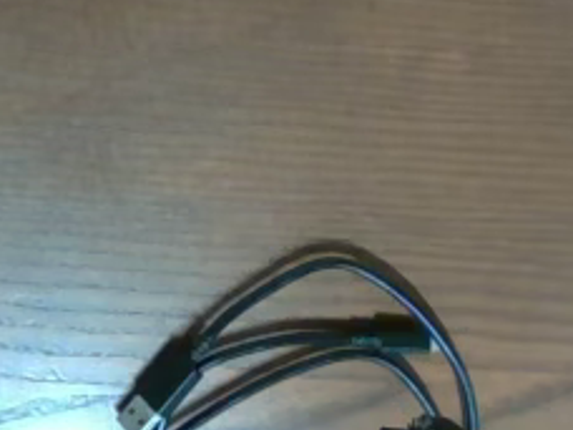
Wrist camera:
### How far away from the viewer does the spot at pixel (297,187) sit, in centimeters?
30.5

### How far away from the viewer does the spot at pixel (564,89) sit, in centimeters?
33.8

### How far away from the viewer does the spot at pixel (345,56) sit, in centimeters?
30.5

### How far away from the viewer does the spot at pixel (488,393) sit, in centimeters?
34.4

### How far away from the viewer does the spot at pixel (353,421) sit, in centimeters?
32.5

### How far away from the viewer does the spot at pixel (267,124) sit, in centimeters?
29.8

